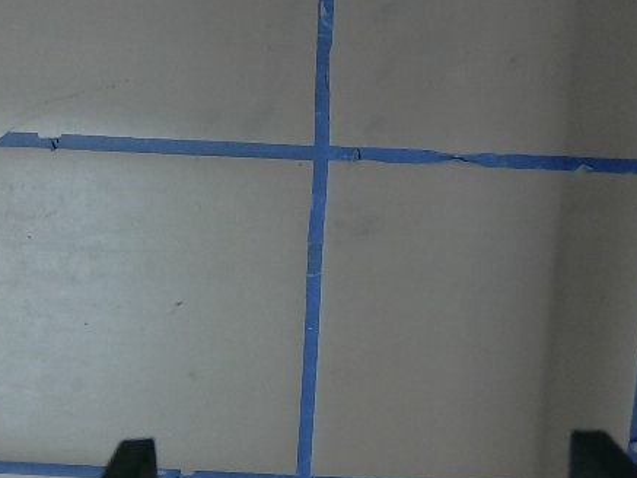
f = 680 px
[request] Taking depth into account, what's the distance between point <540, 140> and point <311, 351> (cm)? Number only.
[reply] 21.5
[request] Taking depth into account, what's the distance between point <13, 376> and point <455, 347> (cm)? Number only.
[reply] 31.6
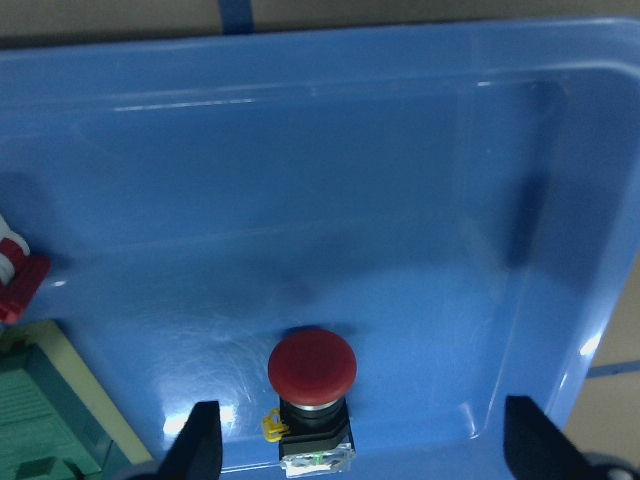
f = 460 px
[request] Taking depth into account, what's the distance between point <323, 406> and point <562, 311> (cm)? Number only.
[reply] 10.8
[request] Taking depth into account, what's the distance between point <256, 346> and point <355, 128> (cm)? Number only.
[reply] 11.3
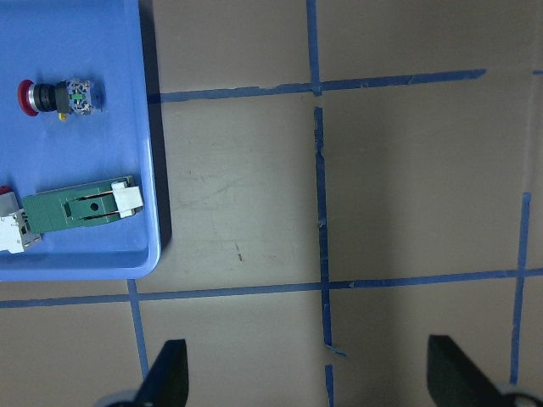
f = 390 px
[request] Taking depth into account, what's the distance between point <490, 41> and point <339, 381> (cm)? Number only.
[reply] 44.7
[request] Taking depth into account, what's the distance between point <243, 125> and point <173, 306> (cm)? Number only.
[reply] 24.4
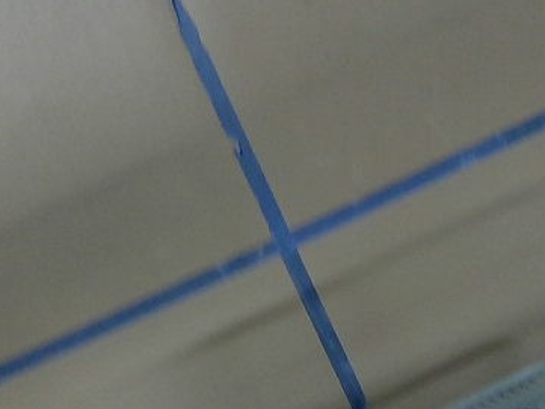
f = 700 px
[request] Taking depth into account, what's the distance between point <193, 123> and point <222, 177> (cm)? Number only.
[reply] 3.5
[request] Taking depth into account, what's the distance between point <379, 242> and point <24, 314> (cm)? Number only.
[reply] 21.0
